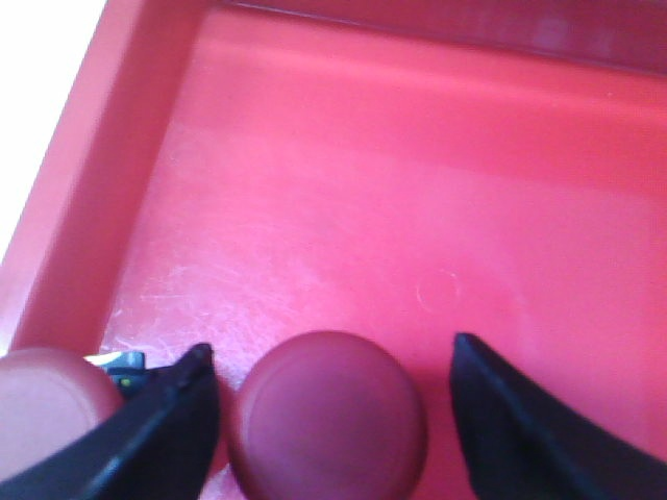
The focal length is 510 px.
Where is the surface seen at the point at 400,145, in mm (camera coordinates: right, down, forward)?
(27, -36, 201)

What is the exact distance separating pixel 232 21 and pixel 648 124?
0.174 meters

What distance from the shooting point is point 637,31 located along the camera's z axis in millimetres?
193

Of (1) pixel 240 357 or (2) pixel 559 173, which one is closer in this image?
(1) pixel 240 357

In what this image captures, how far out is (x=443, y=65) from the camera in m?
0.211

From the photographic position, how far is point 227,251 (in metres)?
0.186

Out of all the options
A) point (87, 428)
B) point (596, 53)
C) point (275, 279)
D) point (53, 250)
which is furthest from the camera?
point (596, 53)

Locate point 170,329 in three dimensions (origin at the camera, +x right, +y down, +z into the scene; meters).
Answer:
(-0.055, 0.031, 0.177)

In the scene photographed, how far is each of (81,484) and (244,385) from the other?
0.038 m

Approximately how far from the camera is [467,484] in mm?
165

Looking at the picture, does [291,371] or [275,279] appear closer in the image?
[291,371]

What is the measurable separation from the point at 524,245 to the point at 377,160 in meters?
0.063

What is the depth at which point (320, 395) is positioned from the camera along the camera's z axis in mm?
97

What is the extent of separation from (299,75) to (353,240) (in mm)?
73

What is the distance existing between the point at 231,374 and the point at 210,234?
0.166 ft

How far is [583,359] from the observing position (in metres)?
0.178

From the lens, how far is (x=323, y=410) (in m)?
0.096

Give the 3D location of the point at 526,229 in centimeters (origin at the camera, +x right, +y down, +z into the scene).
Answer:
(7.3, -0.3, 19.1)

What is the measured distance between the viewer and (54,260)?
159 millimetres

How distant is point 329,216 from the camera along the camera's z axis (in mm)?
191

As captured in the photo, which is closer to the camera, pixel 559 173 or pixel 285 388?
pixel 285 388

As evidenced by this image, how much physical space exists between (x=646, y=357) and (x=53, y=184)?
20.5cm

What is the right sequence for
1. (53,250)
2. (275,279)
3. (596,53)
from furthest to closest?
(596,53) → (275,279) → (53,250)
